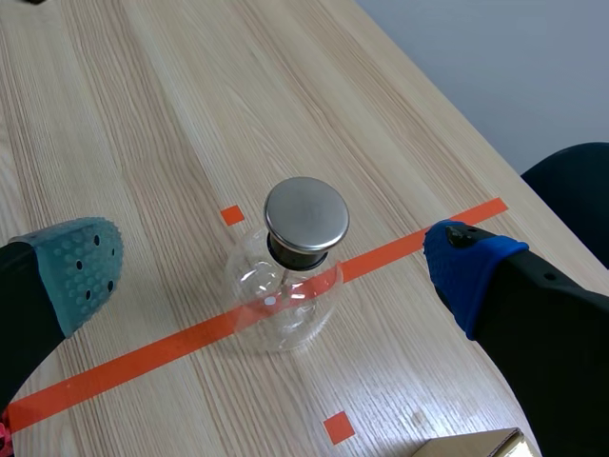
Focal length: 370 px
How far away does the spot at pixel (129, 259) sit from the point where this was shot? Reply in plain English.
Answer: That's 33.2 cm.
Between the spot at pixel (438, 364) and the spot at pixel (341, 148), which is further from where the shot was taken? Reply in plain English.
Answer: That's the spot at pixel (341, 148).
Which is the far one, the spot at pixel (554, 237) or the spot at pixel (259, 322)? Reply in plain English.
Answer: My answer is the spot at pixel (554, 237).
What is the Euclidean distance between the spot at pixel (438, 364) and the spot at pixel (129, 259)? Reply in plain English.
Answer: Approximately 29.3 cm.
Estimate depth: the spot at pixel (116, 173). Reply in plain English.
Answer: 37.7 cm, roughly.
Guess how far the spot at pixel (411, 239) is from the lens. Reply in plain English.
Answer: Looks like 40.5 cm.
How far apart, point to point, are the spot at pixel (116, 173) and the spot at pixel (259, 322)? Reply in plain English.
Answer: I'd say 21.2 cm.
